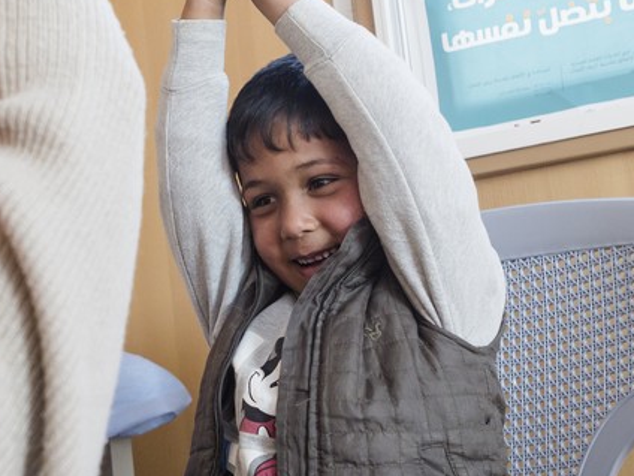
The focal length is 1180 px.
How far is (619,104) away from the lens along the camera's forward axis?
1453mm

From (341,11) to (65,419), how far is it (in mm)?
1269

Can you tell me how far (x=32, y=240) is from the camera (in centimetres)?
47

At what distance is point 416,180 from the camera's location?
103cm

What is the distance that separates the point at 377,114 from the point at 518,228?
23 centimetres

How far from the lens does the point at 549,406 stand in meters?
1.15

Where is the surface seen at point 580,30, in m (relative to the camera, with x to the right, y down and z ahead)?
(0.33, -0.26, 1.50)

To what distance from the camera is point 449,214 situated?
1.04m

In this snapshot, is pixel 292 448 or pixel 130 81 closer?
pixel 130 81

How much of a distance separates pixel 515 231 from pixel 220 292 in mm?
298

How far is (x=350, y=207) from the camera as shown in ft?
3.67

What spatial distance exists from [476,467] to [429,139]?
0.28 metres

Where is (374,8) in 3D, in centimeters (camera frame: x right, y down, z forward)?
(8, -31, 161)

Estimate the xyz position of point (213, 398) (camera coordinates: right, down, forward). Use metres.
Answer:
(-0.10, 0.15, 1.09)

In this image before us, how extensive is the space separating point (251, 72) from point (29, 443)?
4.14ft

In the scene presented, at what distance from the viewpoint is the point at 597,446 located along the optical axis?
1.11 meters

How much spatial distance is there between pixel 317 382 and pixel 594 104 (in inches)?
25.9

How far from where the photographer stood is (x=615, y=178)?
1.46 meters

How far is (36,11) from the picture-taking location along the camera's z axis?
20.6 inches

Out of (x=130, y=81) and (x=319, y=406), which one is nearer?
(x=130, y=81)
